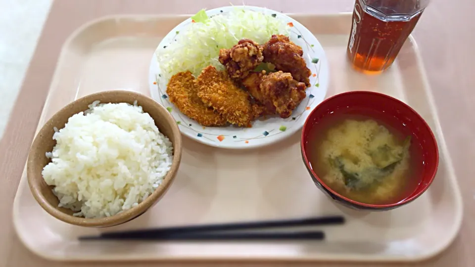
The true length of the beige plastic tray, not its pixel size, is thirty-nine centimetres.
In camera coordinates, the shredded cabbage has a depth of fifty-two centimetres.
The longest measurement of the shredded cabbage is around fourteen centimetres.
